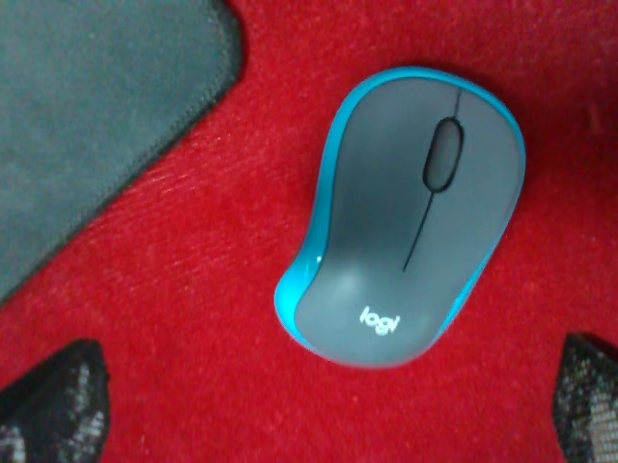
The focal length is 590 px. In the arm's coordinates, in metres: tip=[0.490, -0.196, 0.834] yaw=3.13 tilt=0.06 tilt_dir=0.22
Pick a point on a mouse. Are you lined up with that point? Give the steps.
Mouse: pixel (423, 164)
Where the gripper would land: (323, 264)
Error right in the image: about 0.027 m
Error up in the image: about 0.028 m
Image right, in the arm's axes = (cos(yaw), sin(yaw)) = (cos(3.13), sin(3.13)) = (-1.000, 0.012)
Image up, in the arm's axes = (-sin(yaw), cos(yaw)) = (-0.012, -1.000)
Move = error right * image right + error up * image up = 0.027 * (-1.000, 0.012) + 0.028 * (-0.012, -1.000) = (-0.027, -0.028) m
Target = tip + move = (0.490, -0.196) + (-0.027, -0.028) = (0.463, -0.224) m
Length of the move = sqrt((-0.027)^2 + (-0.028)^2) = 0.039 m
Lined up (within 0.02 m)? 0.039 >= 0.02, so no
